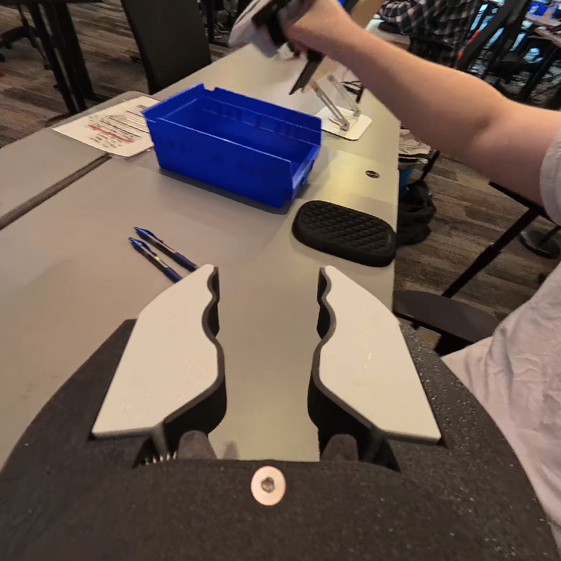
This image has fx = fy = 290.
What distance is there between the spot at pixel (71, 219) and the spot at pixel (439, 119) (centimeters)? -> 57.4 cm.
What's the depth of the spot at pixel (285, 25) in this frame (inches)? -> 16.2 in.
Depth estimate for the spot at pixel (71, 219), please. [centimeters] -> 44.1 cm.
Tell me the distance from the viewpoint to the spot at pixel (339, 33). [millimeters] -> 400 mm.
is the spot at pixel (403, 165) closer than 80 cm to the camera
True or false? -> False.
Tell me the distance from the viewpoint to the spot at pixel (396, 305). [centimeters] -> 59.8 cm.
